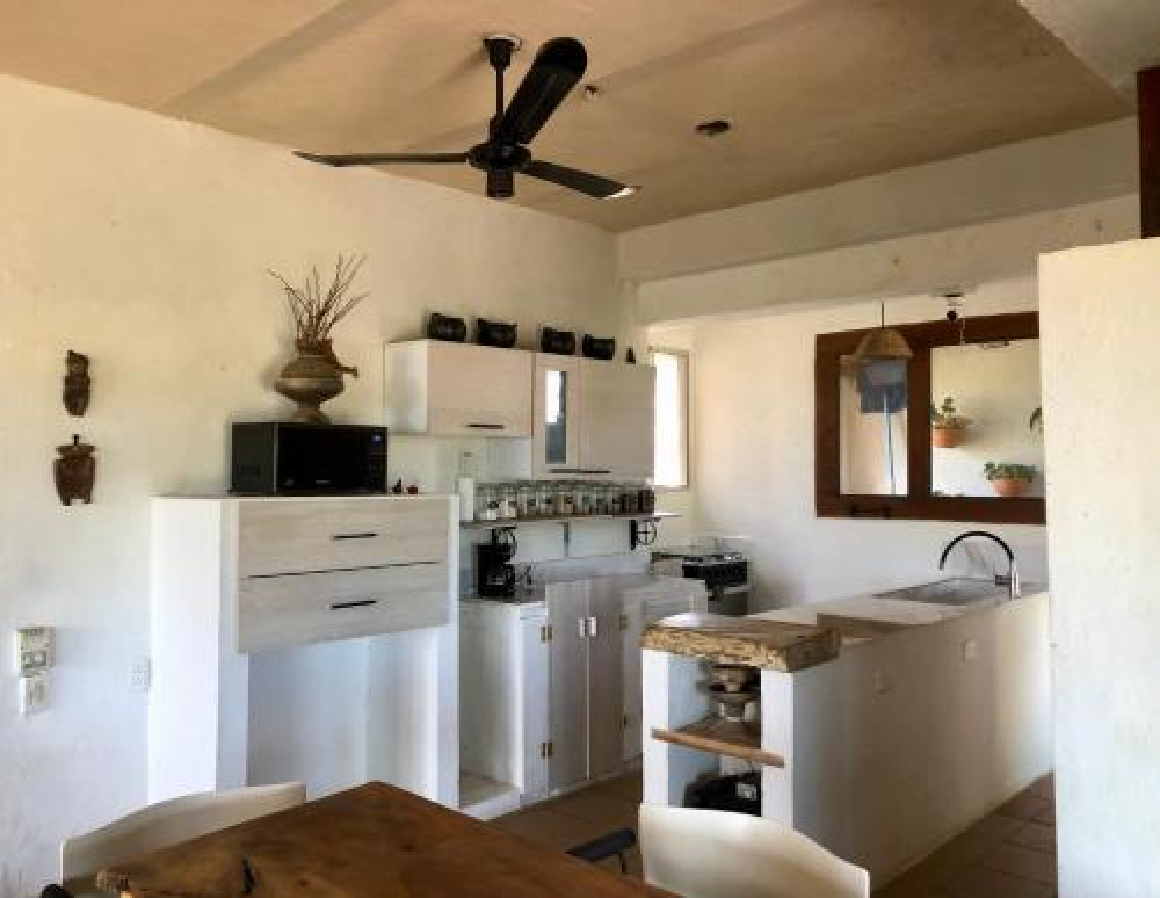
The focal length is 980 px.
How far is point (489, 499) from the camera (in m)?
4.52
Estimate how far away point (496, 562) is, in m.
4.55
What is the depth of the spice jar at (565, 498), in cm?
487.1
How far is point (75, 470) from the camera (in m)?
3.29
